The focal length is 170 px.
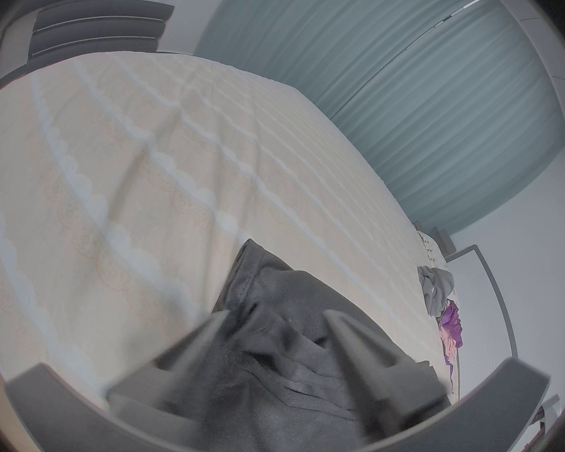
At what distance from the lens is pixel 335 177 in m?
0.410

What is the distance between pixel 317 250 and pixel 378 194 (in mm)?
643

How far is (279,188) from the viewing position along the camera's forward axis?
0.231 metres

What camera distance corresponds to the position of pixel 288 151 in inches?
12.38

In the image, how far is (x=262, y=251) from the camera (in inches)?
5.27

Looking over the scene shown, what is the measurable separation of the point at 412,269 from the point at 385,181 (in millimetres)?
1154

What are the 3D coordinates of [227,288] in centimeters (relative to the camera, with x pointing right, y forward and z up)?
(-4.1, 11.9, -4.7)

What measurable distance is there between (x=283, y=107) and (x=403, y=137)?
1.253 metres

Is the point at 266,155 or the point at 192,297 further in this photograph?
the point at 266,155

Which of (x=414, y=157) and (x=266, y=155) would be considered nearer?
(x=266, y=155)

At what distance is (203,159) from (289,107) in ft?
1.714

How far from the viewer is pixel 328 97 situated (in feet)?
3.901

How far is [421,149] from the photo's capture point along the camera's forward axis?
1131mm

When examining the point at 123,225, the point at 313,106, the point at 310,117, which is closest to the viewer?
the point at 123,225

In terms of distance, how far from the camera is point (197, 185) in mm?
150

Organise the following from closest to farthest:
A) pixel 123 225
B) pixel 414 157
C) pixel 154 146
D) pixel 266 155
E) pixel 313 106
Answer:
pixel 123 225
pixel 154 146
pixel 266 155
pixel 313 106
pixel 414 157

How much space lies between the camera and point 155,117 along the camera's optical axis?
0.503ft

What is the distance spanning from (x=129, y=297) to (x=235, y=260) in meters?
0.084

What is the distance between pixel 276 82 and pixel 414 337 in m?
1.157

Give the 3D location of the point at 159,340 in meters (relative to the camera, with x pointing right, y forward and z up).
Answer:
(-0.075, 0.077, -0.070)

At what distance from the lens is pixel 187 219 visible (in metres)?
0.129

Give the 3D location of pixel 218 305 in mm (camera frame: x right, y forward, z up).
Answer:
(-45, 108, -56)

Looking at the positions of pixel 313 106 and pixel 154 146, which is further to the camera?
pixel 313 106
